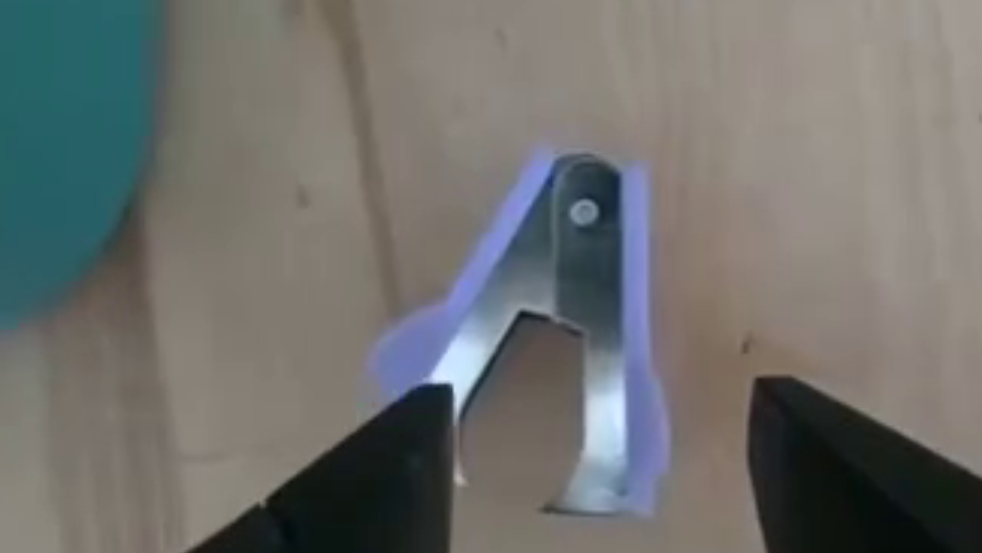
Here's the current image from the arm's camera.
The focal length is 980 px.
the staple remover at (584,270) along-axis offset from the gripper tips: 0.044 m.
